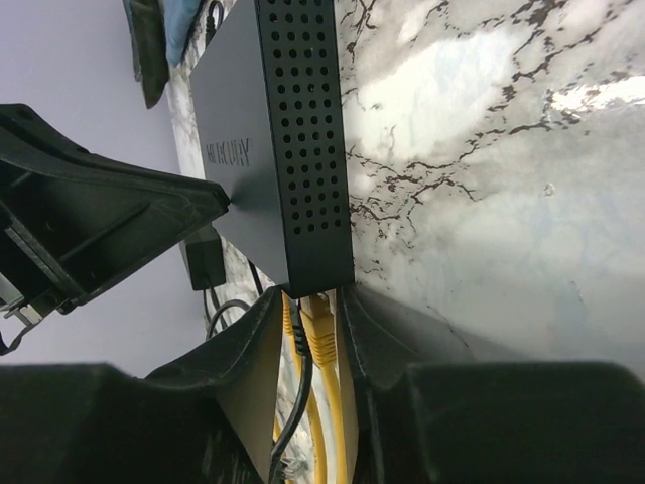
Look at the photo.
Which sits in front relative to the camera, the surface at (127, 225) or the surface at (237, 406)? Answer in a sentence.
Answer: That's the surface at (237, 406).
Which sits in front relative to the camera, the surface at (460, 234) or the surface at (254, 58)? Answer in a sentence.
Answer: That's the surface at (460, 234).
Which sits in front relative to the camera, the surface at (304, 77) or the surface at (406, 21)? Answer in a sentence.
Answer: That's the surface at (406, 21).
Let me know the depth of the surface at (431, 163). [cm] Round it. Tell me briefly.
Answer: 10 cm, roughly.
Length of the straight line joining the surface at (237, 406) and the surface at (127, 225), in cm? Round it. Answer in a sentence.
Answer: They're about 15 cm apart.
